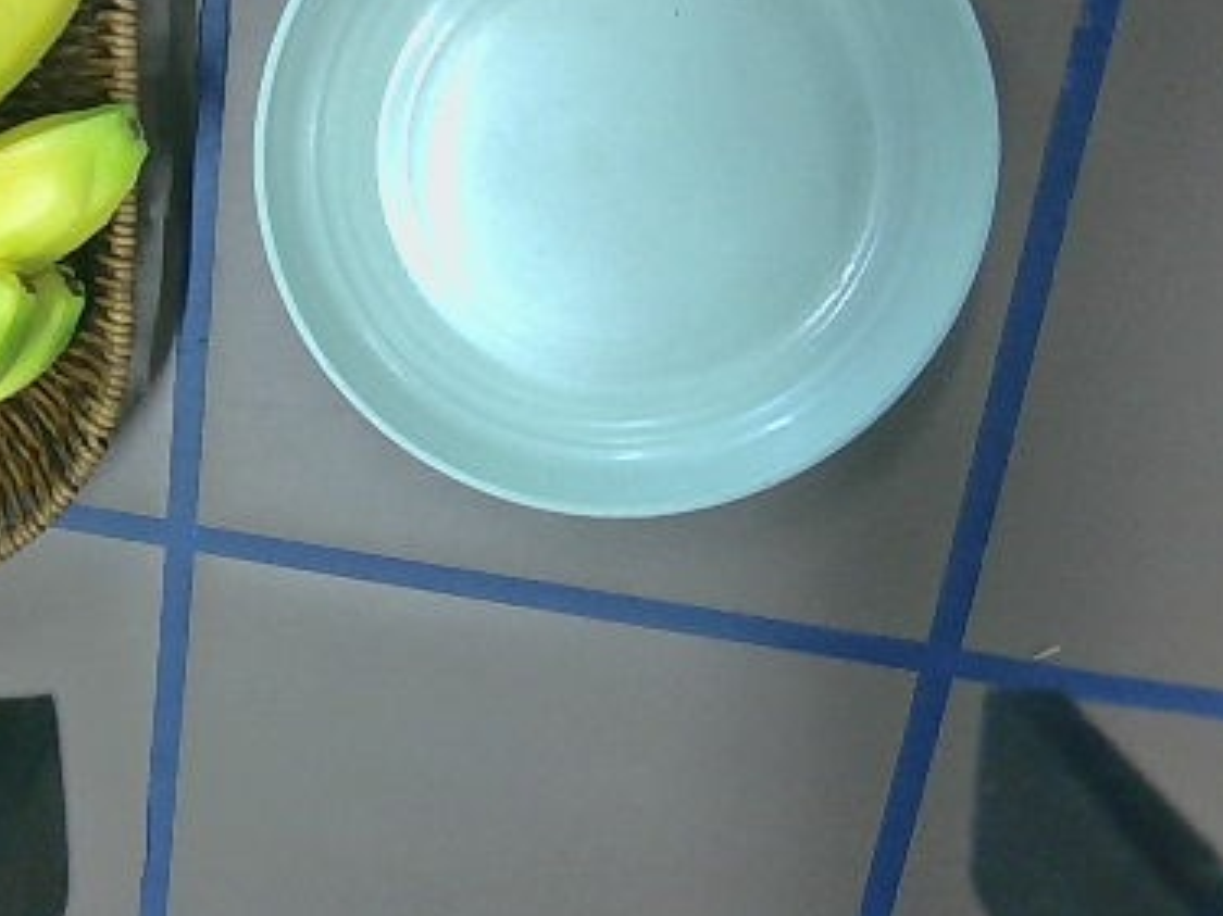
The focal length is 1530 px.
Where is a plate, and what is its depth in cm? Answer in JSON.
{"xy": [624, 161], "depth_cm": 42.3}
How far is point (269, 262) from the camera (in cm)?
45.6
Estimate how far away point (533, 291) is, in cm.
43.7
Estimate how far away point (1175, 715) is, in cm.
45.3
